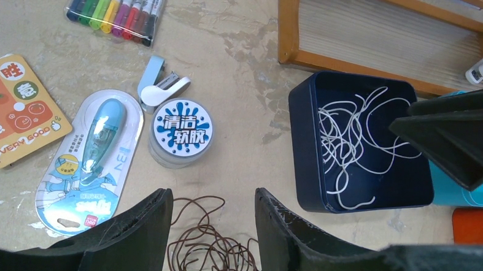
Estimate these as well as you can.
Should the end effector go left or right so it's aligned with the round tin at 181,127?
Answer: Left, that's it.
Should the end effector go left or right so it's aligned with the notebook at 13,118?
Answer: Left, that's it.
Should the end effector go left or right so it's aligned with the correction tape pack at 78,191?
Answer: Left, that's it.
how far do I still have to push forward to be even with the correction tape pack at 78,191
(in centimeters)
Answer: 7.6cm or so.
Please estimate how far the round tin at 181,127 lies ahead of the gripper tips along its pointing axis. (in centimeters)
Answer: The round tin at 181,127: 11.2cm.
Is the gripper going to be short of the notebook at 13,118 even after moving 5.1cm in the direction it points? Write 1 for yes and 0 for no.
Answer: 1
